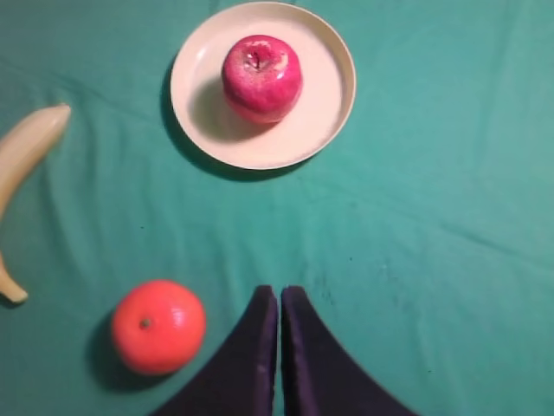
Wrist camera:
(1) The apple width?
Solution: Something like 7.0 centimetres.
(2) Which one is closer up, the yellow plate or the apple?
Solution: The apple, by the look of it.
